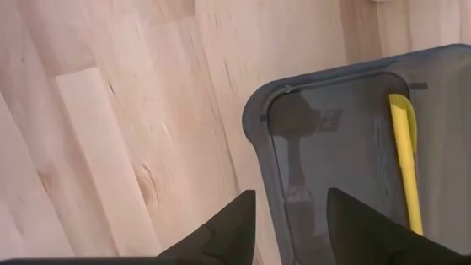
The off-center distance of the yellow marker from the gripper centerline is 97 millimetres to the right.
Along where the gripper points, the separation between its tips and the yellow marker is 116 millimetres.
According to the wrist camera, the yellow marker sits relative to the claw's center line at 7 millimetres up.
